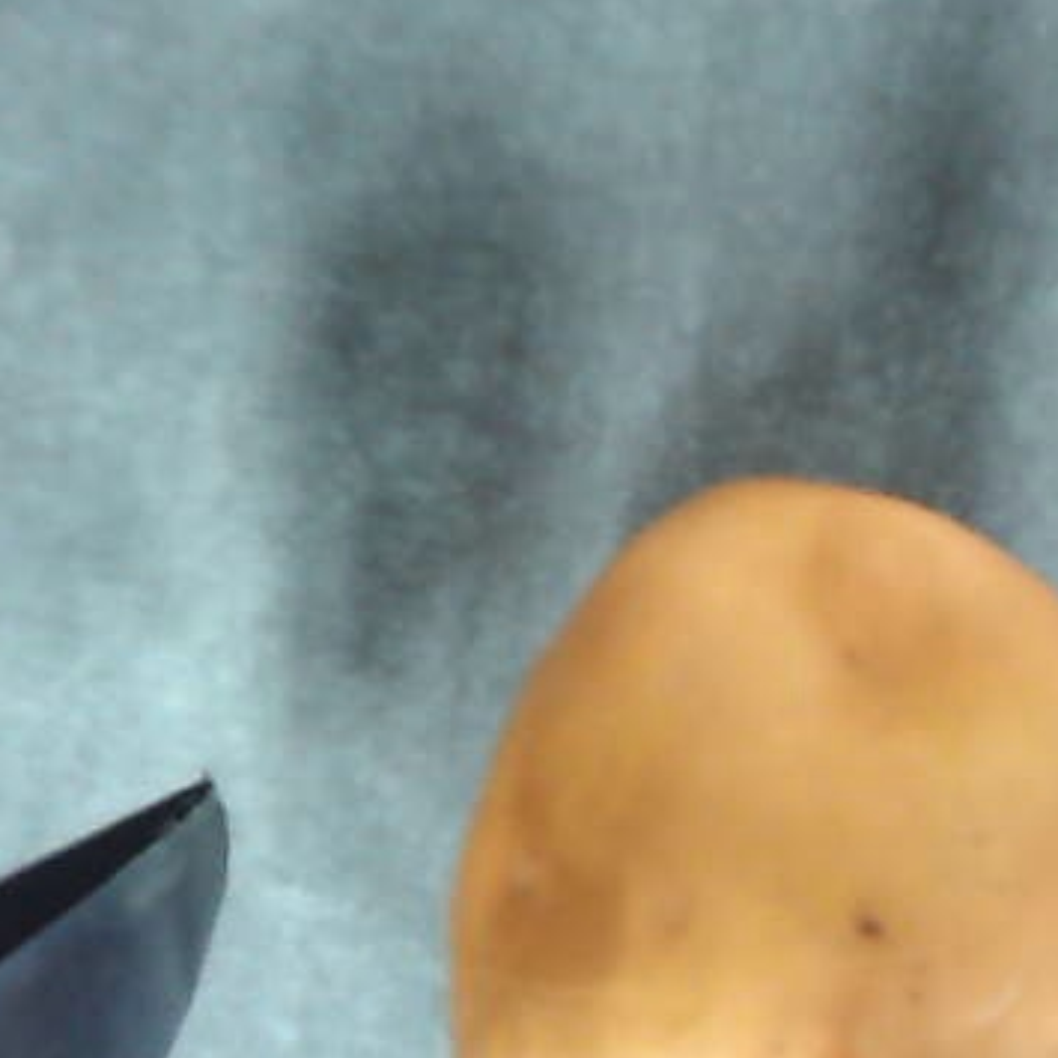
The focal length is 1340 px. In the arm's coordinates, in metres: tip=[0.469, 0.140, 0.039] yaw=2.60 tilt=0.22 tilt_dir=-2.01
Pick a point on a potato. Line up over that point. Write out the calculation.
Potato: pixel (812, 919)
Where the gripper would land: (711, 817)
Gap right in the image: about 0.009 m
Gap up in the image: about 0.005 m, ignoring height (the point only appears below the landing spot because of the viewpoint)
Image right, in the arm's axes = (cos(yaw), sin(yaw)) = (cos(2.60), sin(2.60)) = (-0.857, 0.516)
Image up, in the arm's axes = (-sin(yaw), cos(yaw)) = (-0.516, -0.857)
Move = gap right * image right + gap up * image up = 0.009 * (-0.857, 0.516) + 0.005 * (-0.516, -0.857) = (-0.010, 0.000) m
Target = tip + move = (0.469, 0.140) + (-0.010, 0.000) = (0.459, 0.140) m
Distance to move = sqrt((-0.010)^2 + 0.000^2) = 0.010 m
Already lined up (within 0.02 m)? 0.010 < 0.02, so yes
